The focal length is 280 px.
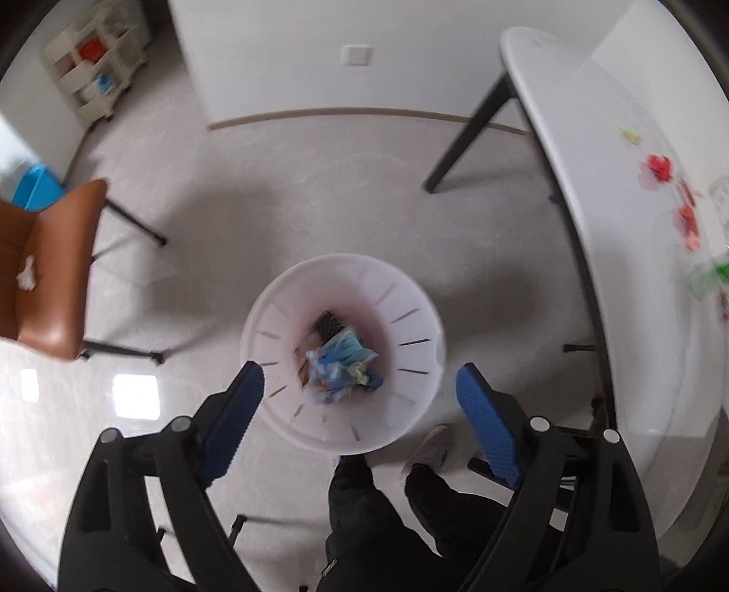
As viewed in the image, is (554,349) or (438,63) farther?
(554,349)

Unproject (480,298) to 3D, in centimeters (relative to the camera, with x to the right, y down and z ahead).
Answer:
(43.4, 0.1, 94.8)

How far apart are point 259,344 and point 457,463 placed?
0.84 m

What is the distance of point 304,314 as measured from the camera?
49.8cm

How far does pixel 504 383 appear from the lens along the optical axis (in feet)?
2.94

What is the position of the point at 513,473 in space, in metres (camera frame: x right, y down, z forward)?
(0.047, 0.053, 0.063)

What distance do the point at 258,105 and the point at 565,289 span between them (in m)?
1.56

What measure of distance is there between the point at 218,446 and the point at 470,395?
98 millimetres

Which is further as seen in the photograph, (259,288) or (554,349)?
(554,349)

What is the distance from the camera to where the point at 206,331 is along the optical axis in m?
0.81

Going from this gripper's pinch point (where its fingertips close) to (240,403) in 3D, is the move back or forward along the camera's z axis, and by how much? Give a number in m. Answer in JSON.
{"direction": "back", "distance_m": 0.034}

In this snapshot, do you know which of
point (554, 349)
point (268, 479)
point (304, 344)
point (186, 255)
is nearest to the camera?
point (304, 344)

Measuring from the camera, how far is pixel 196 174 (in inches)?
35.94

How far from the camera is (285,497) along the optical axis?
2.390 ft

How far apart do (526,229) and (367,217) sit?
710mm

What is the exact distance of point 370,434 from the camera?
35.2 centimetres

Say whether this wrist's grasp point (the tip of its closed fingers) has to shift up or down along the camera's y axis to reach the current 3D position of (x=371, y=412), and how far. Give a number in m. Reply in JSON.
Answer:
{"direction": "down", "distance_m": 0.148}

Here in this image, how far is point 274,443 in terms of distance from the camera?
765 mm

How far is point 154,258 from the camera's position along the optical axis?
0.83 metres

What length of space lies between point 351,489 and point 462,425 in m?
0.49

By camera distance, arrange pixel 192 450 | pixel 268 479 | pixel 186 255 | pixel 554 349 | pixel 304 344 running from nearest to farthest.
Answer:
pixel 192 450, pixel 304 344, pixel 268 479, pixel 186 255, pixel 554 349

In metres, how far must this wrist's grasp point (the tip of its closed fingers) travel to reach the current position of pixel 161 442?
0.09

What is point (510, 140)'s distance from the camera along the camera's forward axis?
117.6 centimetres

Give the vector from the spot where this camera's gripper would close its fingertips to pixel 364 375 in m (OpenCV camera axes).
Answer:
(0.008, 0.100, 0.346)

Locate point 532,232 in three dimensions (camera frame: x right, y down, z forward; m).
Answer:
(0.762, -0.288, 1.050)

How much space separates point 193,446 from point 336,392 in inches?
15.86

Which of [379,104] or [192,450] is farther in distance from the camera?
[379,104]
